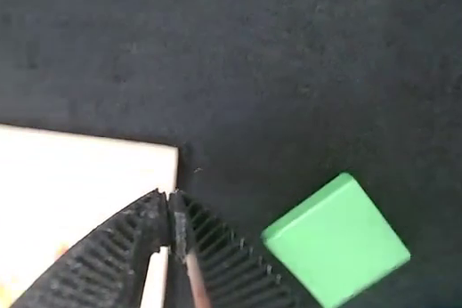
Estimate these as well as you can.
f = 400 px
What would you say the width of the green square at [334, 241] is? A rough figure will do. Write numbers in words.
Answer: Thirty-five millimetres.
